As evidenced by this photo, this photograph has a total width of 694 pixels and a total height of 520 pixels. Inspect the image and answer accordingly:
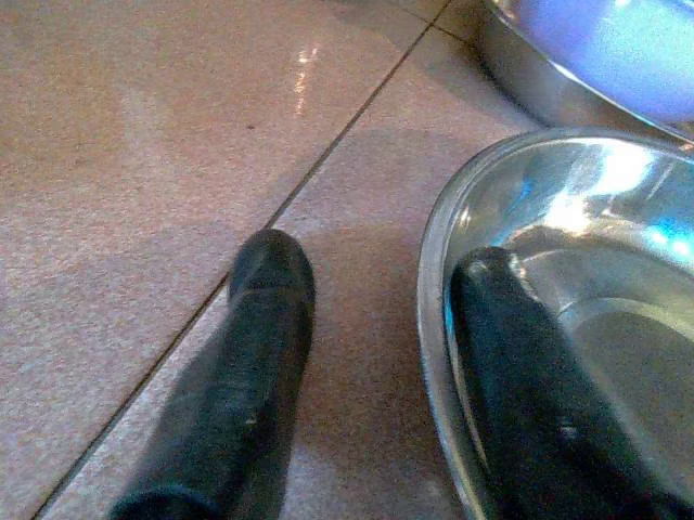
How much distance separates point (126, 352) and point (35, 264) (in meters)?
0.031

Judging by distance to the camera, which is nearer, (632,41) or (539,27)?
(632,41)

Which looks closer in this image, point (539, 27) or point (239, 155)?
point (239, 155)

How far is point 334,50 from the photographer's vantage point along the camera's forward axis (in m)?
0.198

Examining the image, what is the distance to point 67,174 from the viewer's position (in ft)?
0.385

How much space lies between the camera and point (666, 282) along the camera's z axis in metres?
0.152

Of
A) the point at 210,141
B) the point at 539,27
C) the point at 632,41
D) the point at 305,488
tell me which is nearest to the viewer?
the point at 305,488

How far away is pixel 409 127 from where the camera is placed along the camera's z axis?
17.9 cm

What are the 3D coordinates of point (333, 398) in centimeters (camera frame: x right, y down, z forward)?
(-0.4, 3.2, 10.1)

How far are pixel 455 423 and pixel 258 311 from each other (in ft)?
0.128

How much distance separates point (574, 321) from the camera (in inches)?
5.48

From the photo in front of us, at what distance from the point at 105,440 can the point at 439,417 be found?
65 mm

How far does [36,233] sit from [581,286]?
162 mm

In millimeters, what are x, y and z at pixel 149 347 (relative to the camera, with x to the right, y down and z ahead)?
(-45, 20, 98)

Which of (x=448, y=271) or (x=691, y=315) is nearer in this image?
(x=448, y=271)

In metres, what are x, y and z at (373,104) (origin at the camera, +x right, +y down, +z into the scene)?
(0.010, -0.065, 0.181)

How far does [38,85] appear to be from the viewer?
0.437 feet

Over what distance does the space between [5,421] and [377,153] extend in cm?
13.1

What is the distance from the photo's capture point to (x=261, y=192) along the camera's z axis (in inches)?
5.30

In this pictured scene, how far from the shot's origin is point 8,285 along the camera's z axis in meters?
0.097

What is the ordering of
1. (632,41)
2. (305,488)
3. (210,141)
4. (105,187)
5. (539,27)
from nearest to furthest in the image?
1. (305,488)
2. (105,187)
3. (210,141)
4. (632,41)
5. (539,27)

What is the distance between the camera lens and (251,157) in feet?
0.465

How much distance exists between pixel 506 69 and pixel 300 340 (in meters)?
0.183
